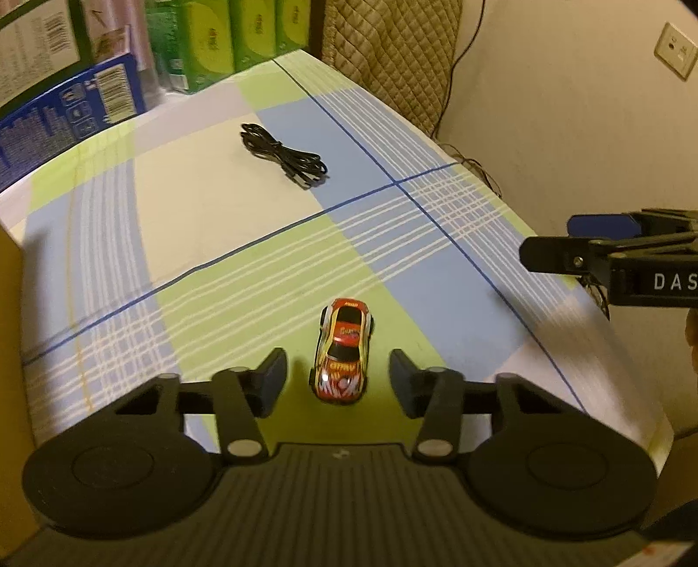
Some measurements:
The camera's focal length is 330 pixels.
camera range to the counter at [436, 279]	234 millimeters
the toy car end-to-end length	63 millimeters
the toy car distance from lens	179 millimeters
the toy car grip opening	30 millimeters
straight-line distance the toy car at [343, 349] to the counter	97 millimeters
